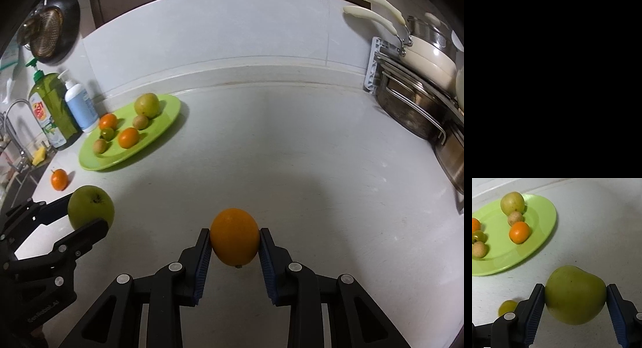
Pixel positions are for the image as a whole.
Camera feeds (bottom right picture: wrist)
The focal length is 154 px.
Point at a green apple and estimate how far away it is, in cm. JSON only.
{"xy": [574, 294], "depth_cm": 9.7}
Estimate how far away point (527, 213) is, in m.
0.292
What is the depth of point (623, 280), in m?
0.182
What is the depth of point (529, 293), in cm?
17.9
